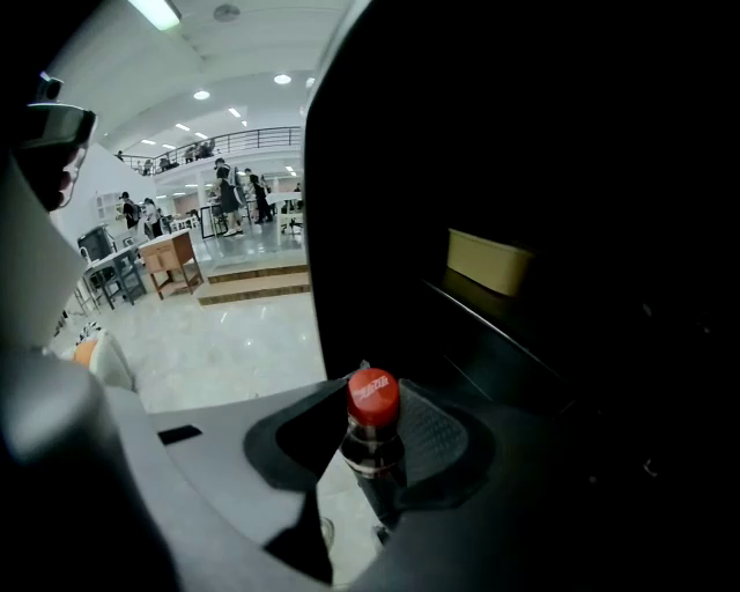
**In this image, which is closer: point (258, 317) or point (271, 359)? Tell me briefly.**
I'd say point (271, 359).

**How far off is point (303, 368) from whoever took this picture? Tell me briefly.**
1.07 m.

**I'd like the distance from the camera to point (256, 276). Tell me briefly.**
1.93 m, roughly.

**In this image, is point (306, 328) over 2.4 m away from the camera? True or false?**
False.

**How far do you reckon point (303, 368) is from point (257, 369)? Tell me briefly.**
I get 0.33 m.

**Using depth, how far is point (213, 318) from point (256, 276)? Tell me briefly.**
It comes to 0.72 m.

